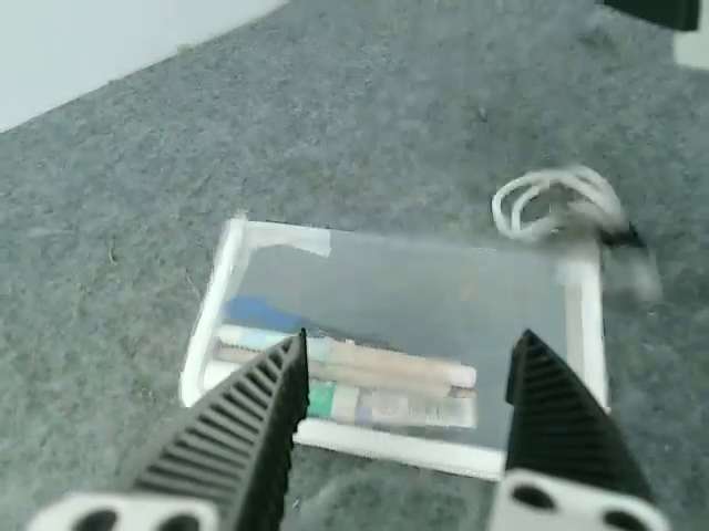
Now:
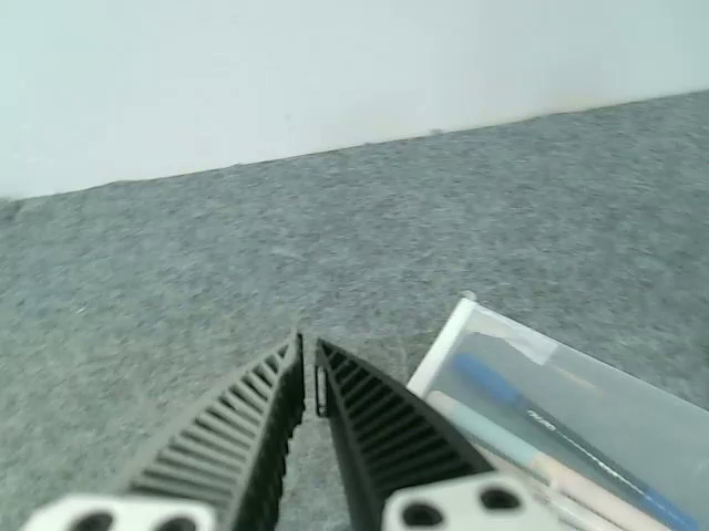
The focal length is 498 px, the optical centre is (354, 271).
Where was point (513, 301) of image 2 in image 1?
[293, 203]
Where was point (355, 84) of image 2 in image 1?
[73, 20]
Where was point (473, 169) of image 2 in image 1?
[228, 79]
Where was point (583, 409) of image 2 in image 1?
[372, 283]
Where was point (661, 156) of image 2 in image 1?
[406, 14]
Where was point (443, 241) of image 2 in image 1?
[214, 165]
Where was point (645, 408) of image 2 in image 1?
[426, 262]
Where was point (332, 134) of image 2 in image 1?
[77, 83]
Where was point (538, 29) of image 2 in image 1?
out of view
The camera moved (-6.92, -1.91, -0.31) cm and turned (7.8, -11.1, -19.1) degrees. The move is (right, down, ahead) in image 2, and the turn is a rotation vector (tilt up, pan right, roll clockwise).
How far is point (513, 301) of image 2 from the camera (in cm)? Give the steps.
In image 1: (293, 203)
Lens distortion: small
Without the rotation = (293, 203) rotated by (-7.8, 11.1, 19.1) degrees = (402, 270)
Disparity in x = 402 - 513 = -111 px
Pixels from centre = 402 - 354 = 48 px
Depth = (focal length · move right - pixels from centre · move ahead) / disparity = (498 · (-6.92) - 48 · (-0.31)) / (-111) = (-3446.16 - (-14.88)) / (-111) = -3431.28 / (-111) = 30.9 cm
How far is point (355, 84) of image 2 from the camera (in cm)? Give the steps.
In image 1: (73, 20)
Lens distortion: small
Without the rotation = (73, 20) rotated by (-7.8, 11.1, 19.1) degrees = (272, 60)
Disparity in x = 272 - 355 = -83 px
Pixels from centre = 272 - 354 = -82 px
Depth = (focal length · move right - pixels from centre · move ahead) / disparity = (498 · (-6.92) - (-82) · (-0.31)) / (-83) = (-3446.16 - 25.42) / (-83) = -3471.58 / (-83) = 41.8 cm
